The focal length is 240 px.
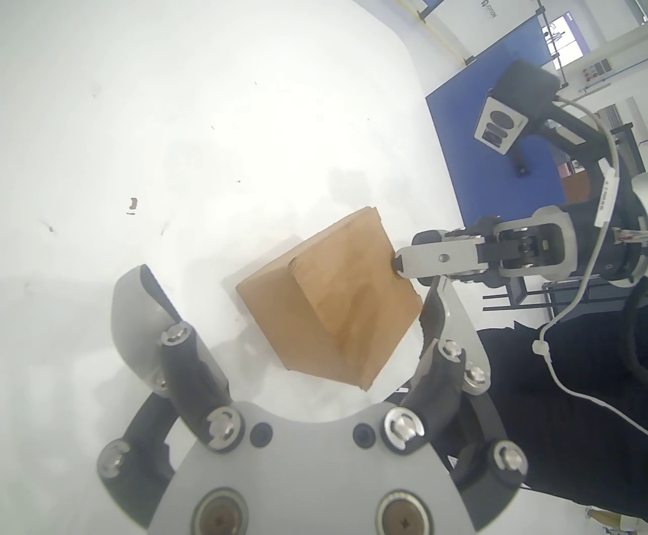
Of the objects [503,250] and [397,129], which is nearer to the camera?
[503,250]

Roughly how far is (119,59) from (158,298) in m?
0.198

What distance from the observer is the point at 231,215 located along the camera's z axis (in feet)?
0.615

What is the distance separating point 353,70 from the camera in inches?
13.36

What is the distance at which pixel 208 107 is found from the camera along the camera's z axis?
0.635 feet

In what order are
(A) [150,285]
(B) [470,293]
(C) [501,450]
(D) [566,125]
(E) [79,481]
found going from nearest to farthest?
(C) [501,450] → (A) [150,285] → (E) [79,481] → (D) [566,125] → (B) [470,293]

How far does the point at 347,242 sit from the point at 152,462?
12.0 cm

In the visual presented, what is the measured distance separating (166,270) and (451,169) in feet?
1.915

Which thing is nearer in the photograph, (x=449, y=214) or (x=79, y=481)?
(x=79, y=481)

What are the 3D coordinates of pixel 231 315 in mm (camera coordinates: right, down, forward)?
(-60, 34, 173)

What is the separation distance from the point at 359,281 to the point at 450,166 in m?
0.527

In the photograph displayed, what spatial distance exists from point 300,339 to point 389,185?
0.880 ft

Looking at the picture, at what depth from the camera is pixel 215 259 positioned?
0.571 ft

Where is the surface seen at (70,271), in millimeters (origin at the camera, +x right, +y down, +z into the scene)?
(-134, 2, 125)

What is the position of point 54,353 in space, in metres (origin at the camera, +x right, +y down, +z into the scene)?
(-0.133, 0.044, 0.114)

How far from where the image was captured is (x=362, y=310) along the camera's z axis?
13.4 centimetres

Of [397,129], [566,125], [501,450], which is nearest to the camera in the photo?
[501,450]

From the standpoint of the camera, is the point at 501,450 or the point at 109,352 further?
the point at 109,352

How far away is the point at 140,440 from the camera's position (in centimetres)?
7.0

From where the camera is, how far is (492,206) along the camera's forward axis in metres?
0.484

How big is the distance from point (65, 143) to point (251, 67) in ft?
0.584

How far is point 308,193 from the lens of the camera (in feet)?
0.788

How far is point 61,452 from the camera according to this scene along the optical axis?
0.351ft
